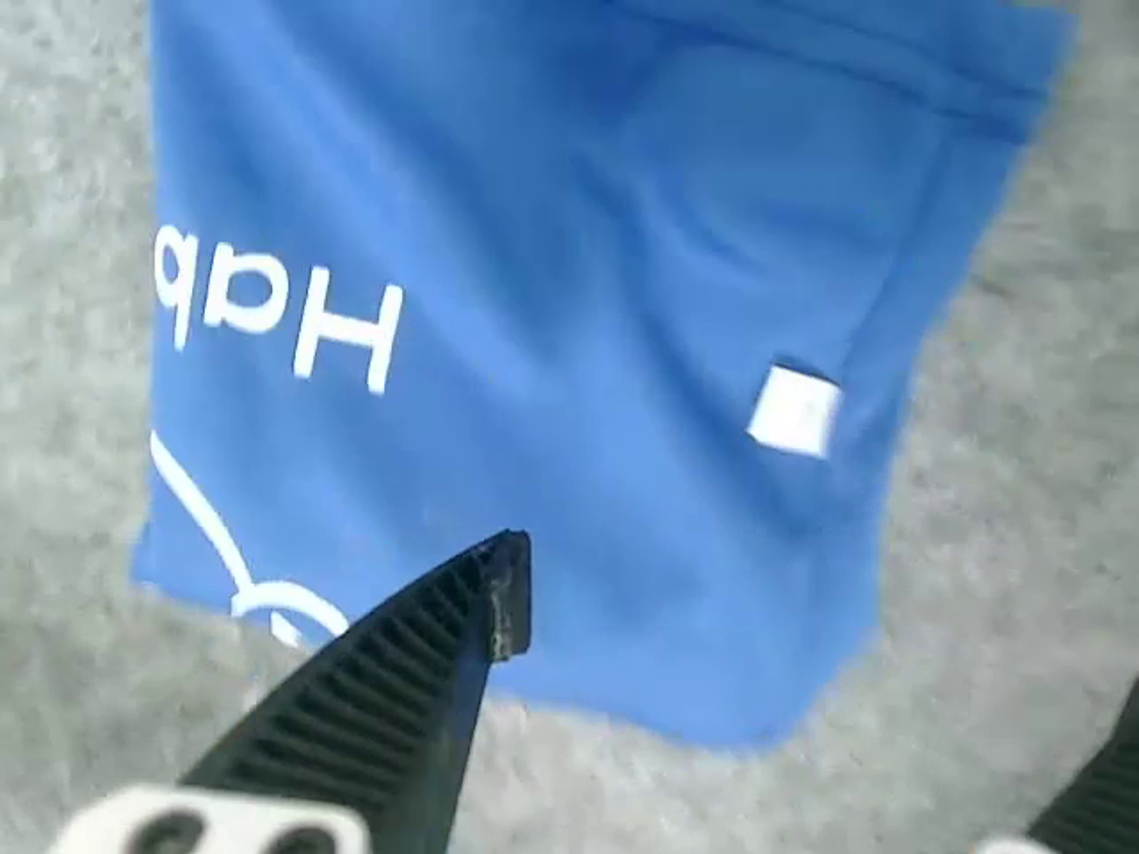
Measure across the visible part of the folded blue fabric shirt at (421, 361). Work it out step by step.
Real size ≈ 16.5 cm
Opposite edges: (153, 353), (909, 377)
Apparent size = √((909 - 153)² + (377 - 353)²) = 756 px
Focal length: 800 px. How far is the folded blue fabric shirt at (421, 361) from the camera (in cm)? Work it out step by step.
Depth = focal length · real size / apparent size = 800 · 16.5 / 756 = 17.5 cm
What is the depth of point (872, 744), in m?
0.214
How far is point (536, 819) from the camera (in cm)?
22.9
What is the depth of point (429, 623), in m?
0.107
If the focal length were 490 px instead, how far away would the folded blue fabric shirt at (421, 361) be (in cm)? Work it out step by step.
Depth = focal length · real size / apparent size = 490 · 16.5 / 756 = 10.7 cm
